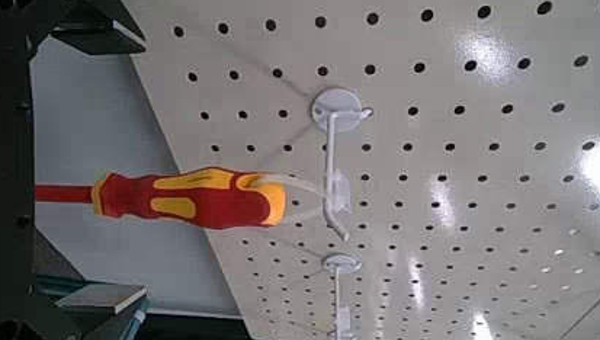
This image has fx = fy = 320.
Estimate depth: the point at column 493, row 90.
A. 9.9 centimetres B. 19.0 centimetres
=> B
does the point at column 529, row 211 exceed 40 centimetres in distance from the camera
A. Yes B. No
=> B
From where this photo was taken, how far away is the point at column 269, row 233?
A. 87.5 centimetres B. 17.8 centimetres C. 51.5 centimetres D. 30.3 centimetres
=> D
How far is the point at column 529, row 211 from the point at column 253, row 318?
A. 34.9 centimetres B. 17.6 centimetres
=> A
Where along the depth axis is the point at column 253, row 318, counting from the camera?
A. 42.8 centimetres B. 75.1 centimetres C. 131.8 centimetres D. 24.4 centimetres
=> A
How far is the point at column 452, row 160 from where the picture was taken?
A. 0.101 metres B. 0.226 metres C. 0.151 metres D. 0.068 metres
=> B
